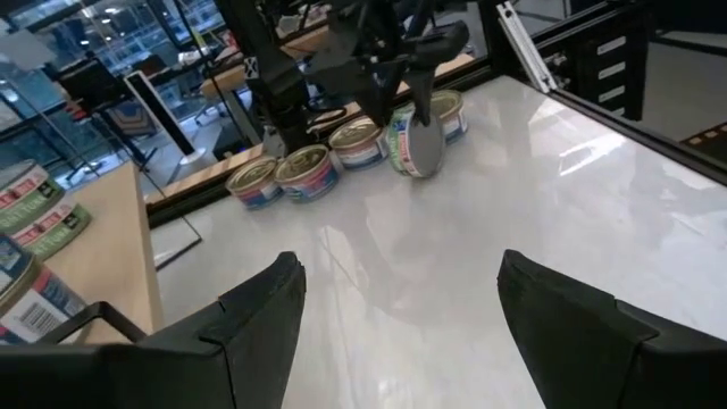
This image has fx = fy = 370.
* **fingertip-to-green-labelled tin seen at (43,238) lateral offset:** left by 28 centimetres
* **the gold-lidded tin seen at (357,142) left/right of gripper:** left
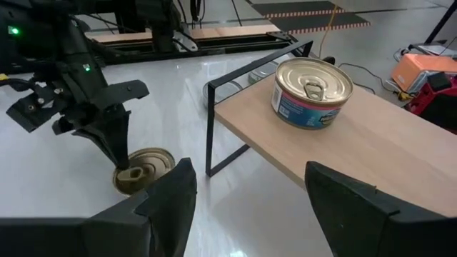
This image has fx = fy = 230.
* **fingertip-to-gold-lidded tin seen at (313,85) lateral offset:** right by 8 centimetres
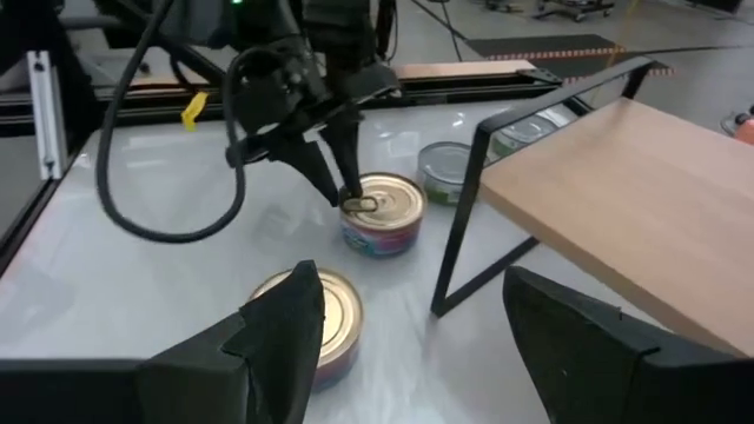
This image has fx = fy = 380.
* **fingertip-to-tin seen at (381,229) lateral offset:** left by 1 centimetre
